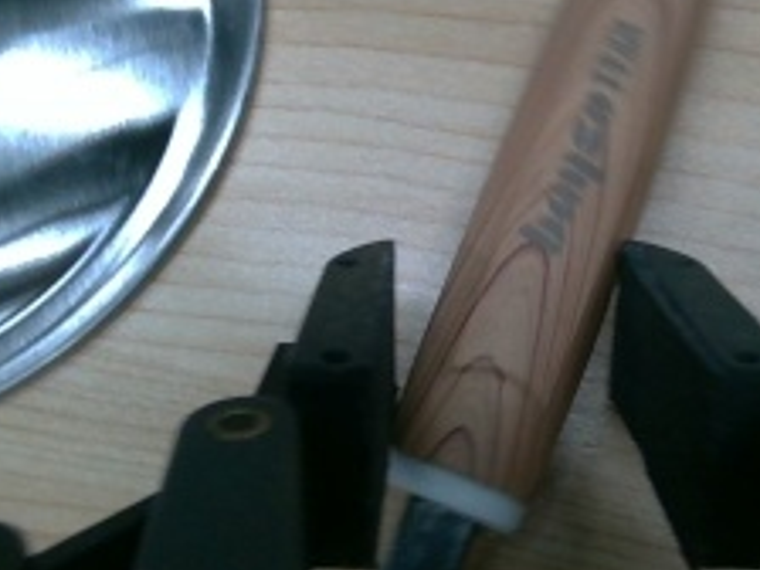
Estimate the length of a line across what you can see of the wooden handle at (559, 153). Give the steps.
True size ≈ 1.9 cm
Edges: (508, 133), (647, 188)
Apparent size = √((647 - 508)² + (188 - 133)²) = 149 px
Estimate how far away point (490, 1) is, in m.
0.132
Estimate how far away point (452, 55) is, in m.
0.129
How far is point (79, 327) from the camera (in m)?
0.119
